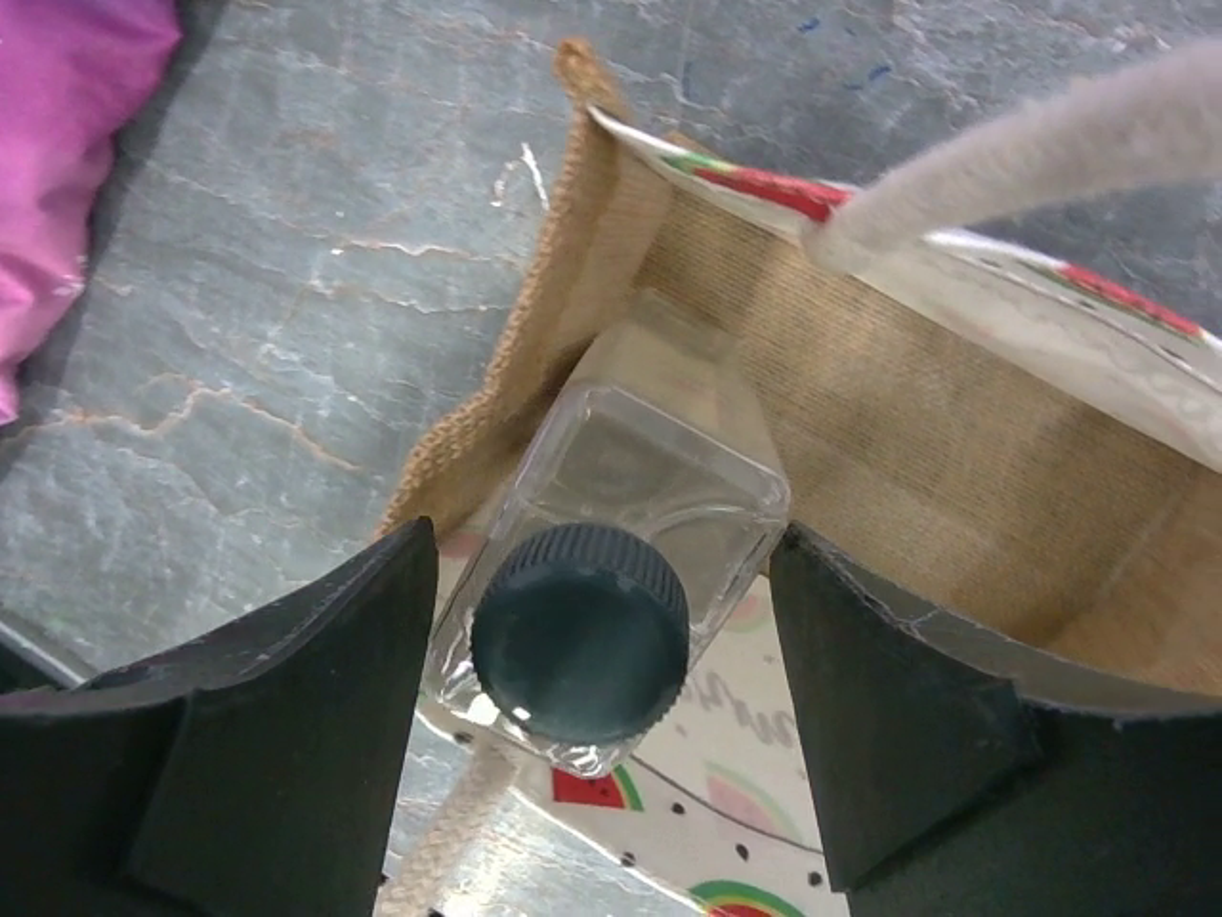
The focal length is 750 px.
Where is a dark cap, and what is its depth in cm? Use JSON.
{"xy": [579, 629], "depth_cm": 11.1}
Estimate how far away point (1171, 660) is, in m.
0.21
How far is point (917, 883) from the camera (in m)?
0.08
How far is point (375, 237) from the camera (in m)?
0.29
